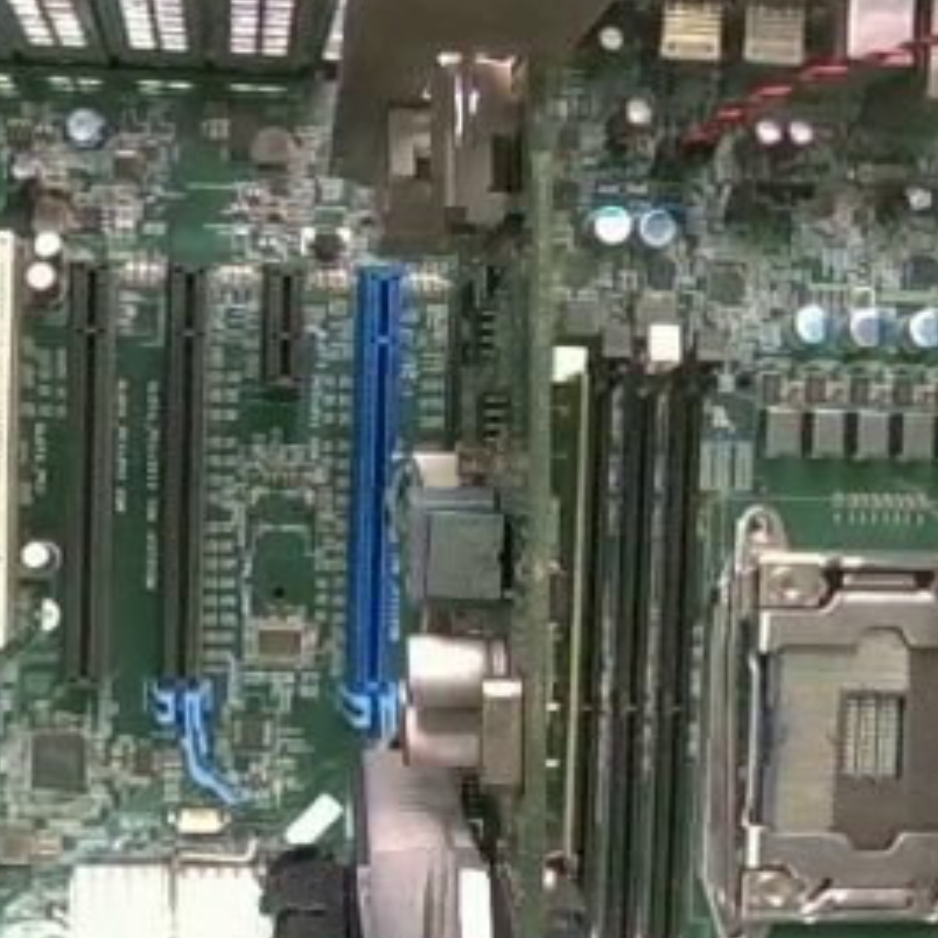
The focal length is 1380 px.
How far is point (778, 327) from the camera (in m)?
0.308
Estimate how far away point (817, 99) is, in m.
0.303
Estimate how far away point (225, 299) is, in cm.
29.9
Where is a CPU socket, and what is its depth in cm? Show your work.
Pixel: (869, 729)
Edges: (865, 921), (871, 553)
Span in the image = √((871 − 865)² + (921 − 553)²) = 368 px
True span ≈ 8.4 cm
Depth = focal length × true span / span in the image = 1380 × 8.4 / 368 = 31.5 cm
